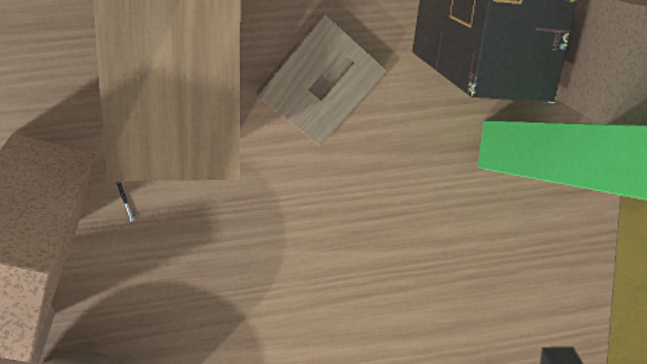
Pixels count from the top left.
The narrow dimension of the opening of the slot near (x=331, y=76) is 1 centimetre.
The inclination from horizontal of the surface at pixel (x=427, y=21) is 90 degrees.
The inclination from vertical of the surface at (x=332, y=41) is 90 degrees.
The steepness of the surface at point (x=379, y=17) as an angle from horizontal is 0 degrees.
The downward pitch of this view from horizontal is 68 degrees.
